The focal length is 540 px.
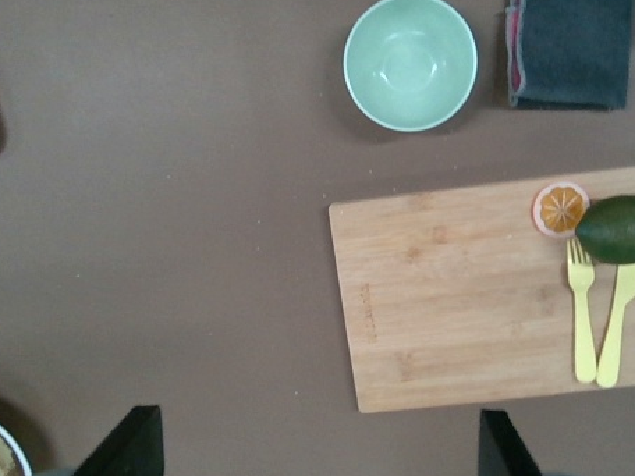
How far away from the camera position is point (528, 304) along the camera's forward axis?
55.0cm

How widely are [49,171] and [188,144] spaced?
6.29 inches

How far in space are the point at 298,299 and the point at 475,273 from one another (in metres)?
0.192

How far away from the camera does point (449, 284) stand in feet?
1.824

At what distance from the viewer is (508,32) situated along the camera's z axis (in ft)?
1.615

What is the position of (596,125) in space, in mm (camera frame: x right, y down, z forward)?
(277, -111, 511)

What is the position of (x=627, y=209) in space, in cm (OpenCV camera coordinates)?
(28.0, -2.6, 46.4)

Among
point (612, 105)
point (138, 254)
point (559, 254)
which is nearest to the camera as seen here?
point (612, 105)

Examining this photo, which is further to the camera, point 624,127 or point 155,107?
point 155,107

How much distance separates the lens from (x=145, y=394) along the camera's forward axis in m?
0.649

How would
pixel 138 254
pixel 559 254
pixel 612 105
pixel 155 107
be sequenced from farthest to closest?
pixel 138 254, pixel 155 107, pixel 559 254, pixel 612 105

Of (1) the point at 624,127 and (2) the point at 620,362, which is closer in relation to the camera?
(1) the point at 624,127

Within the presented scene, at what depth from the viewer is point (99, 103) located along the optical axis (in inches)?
22.78

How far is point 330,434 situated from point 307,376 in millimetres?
78

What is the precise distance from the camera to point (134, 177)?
1.940 feet

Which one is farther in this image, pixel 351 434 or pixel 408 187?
pixel 351 434

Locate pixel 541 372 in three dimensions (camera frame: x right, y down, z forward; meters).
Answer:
(0.242, 0.146, 0.567)

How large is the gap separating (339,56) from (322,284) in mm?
239

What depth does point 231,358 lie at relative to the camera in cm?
62.3

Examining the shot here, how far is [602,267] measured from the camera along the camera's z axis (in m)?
0.525

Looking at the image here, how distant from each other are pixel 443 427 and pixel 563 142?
0.340 meters

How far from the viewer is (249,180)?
22.61 inches

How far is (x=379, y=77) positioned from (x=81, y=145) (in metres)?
0.325
